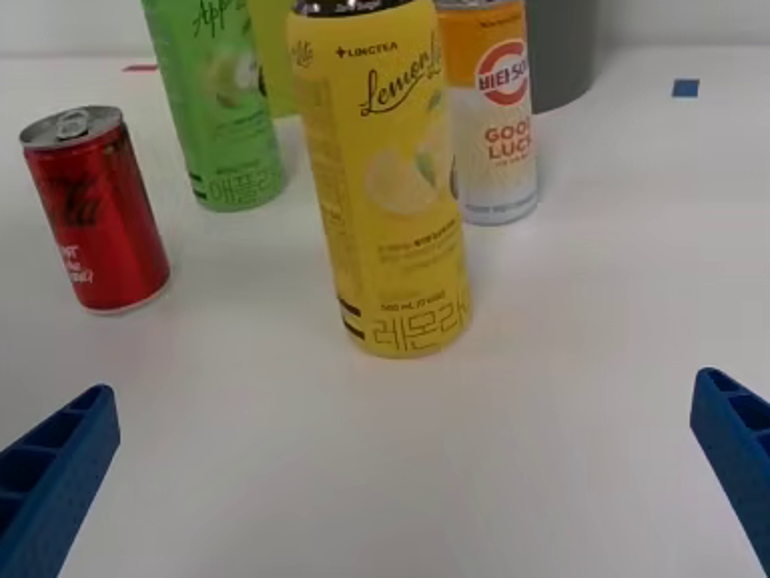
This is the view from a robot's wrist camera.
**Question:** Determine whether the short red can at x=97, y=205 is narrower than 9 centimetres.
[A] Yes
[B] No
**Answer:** A

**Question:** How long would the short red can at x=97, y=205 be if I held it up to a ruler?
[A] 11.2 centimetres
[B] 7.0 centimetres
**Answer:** A

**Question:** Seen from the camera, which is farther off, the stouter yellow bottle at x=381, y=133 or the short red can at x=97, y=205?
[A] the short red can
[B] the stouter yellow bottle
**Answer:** A

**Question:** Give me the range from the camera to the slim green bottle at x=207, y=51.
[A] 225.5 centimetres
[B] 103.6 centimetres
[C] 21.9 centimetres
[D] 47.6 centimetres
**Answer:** D

